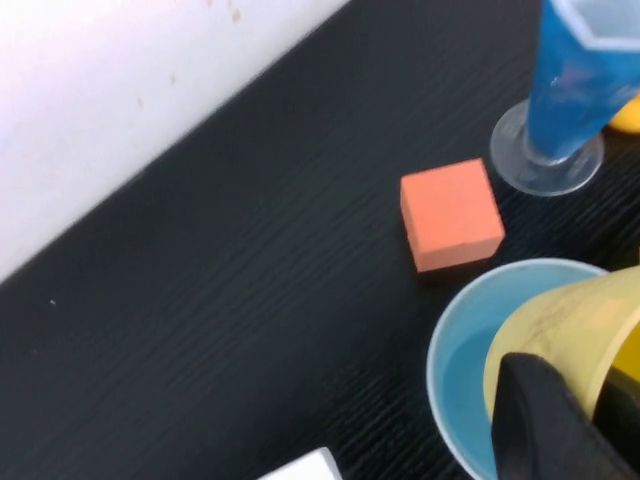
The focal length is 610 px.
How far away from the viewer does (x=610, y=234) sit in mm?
309

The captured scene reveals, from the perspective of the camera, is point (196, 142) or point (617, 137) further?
point (196, 142)

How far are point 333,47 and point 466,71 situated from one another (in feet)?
0.27

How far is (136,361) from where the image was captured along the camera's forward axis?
315mm

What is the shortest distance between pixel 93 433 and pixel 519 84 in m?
0.29

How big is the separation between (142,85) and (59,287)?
0.12 metres

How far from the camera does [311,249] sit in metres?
0.33

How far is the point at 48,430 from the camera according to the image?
30.7 cm

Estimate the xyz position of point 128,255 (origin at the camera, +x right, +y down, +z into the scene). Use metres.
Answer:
(-0.107, 0.005, 0.338)

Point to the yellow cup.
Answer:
[570,334]

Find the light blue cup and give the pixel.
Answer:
[461,374]

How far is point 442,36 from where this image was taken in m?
0.36

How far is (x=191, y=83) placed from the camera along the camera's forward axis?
34.9cm

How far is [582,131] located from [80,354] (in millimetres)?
269

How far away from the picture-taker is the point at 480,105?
13.60 inches

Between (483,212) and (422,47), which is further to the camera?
(422,47)

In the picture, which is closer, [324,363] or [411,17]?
[324,363]

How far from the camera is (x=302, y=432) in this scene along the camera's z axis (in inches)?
11.53

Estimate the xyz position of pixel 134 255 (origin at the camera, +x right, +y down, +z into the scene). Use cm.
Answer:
(-10.4, 0.5, 33.8)
